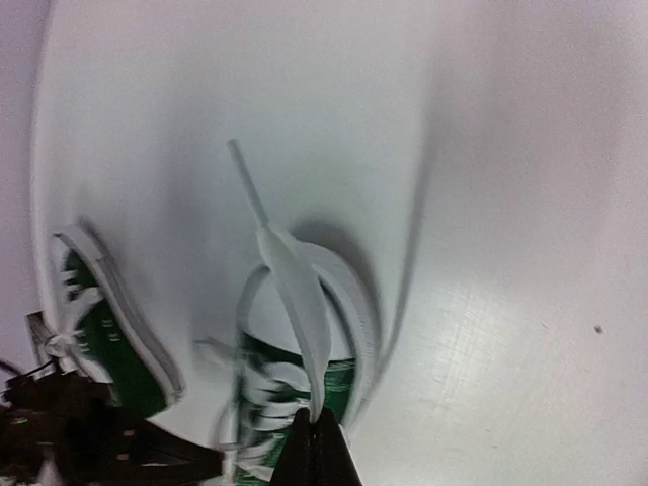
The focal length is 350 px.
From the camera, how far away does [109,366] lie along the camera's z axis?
29.4 cm

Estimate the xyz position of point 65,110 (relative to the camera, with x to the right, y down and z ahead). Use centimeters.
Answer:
(-35.3, -18.5, 37.8)

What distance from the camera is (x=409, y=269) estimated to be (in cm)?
19.3

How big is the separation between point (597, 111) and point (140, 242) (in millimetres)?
374

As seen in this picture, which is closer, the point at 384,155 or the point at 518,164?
the point at 518,164

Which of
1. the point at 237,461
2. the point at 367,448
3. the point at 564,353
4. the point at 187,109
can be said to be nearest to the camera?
the point at 564,353

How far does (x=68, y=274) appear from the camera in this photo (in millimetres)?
323

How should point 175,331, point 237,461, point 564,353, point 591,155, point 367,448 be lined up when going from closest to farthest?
point 591,155 → point 564,353 → point 237,461 → point 367,448 → point 175,331

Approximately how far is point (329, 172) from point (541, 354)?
165 mm

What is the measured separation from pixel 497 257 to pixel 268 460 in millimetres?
185

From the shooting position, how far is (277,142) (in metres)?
0.22

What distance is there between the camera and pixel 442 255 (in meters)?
0.18

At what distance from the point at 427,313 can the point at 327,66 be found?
0.16 m

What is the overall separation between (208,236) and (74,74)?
0.34m

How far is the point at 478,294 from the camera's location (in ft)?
0.58

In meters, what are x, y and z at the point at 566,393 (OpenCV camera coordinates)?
(0.146, 0.088, 0.155)

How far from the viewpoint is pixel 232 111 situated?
234mm

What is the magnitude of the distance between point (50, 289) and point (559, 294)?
0.71 metres

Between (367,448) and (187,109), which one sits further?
(187,109)

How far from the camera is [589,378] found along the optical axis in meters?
0.15

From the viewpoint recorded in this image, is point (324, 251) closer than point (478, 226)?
No

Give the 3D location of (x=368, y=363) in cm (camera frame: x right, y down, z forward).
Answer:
(2.9, 7.0, 19.1)

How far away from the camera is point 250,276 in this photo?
9.86 inches
